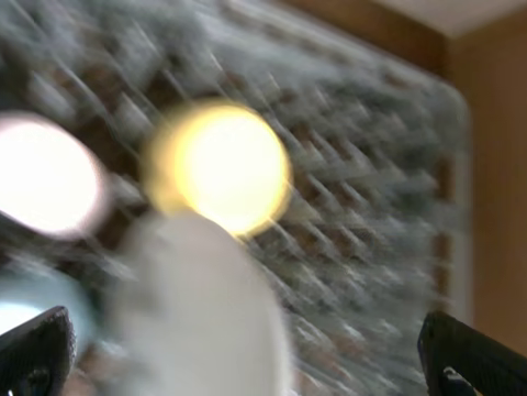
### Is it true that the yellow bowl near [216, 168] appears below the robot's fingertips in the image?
no

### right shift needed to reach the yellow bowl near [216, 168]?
no

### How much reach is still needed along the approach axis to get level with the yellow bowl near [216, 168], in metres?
0.183

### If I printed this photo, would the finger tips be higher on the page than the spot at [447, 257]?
no

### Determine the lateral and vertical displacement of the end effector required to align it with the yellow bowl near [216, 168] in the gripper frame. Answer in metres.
left 0.020, down 0.022

